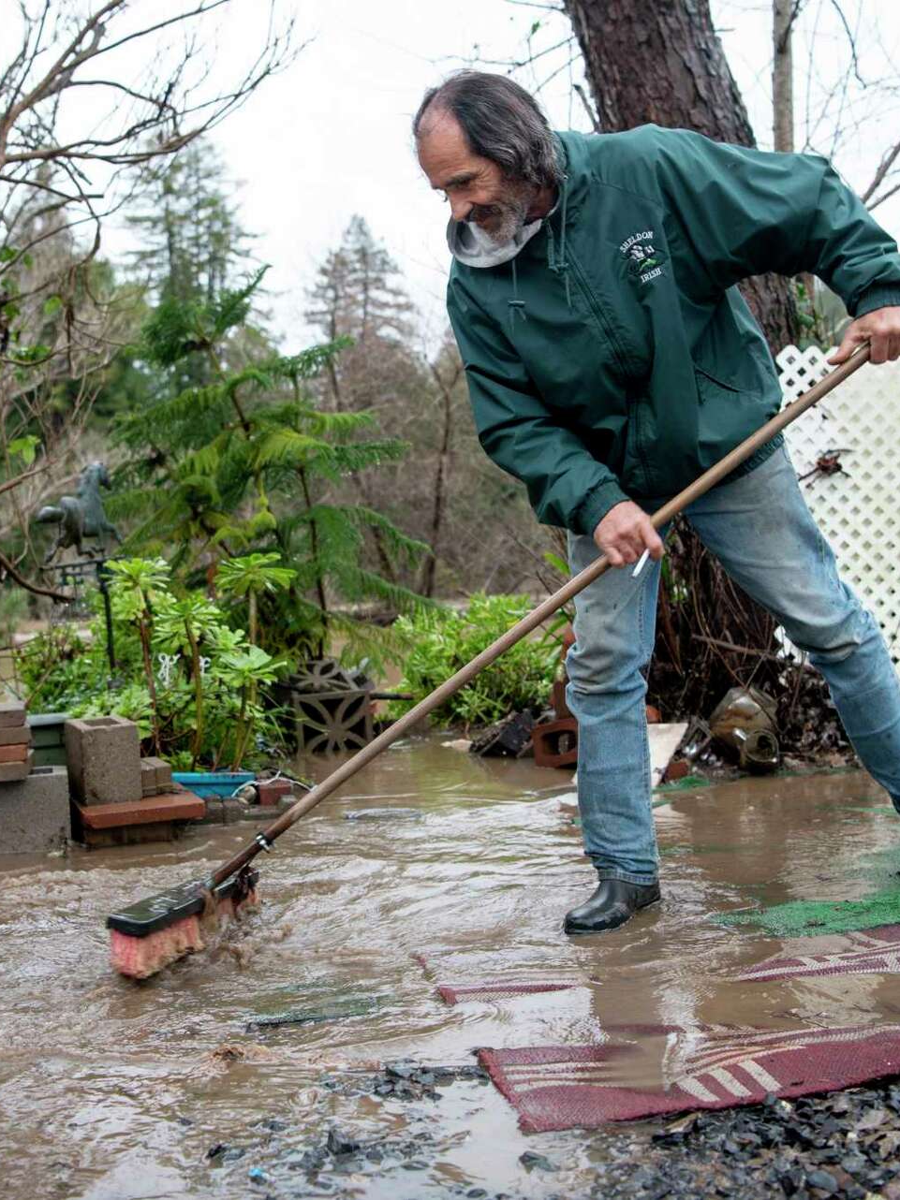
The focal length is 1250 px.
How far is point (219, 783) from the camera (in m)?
5.309
